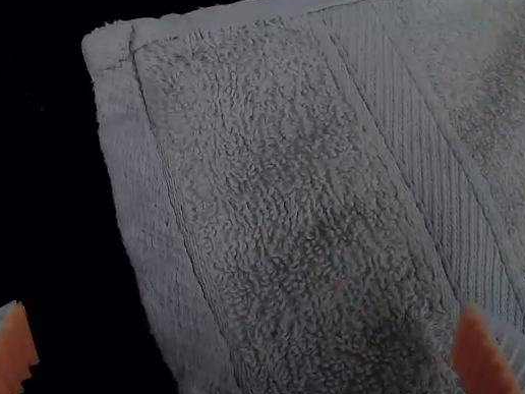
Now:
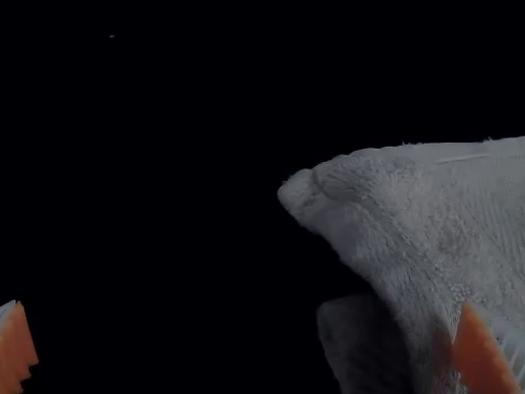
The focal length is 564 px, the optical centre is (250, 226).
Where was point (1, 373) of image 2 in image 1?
on the gripper
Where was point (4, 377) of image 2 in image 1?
on the gripper
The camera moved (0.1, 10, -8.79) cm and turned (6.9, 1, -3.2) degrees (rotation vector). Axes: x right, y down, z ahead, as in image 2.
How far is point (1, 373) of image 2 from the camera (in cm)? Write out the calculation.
Match in image 1: it moves with the camera, so can't triangulate
Depth by eye: about 9.5 cm
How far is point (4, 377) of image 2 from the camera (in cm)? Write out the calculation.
Match in image 1: it moves with the camera, so can't triangulate
Depth by eye: about 9.6 cm
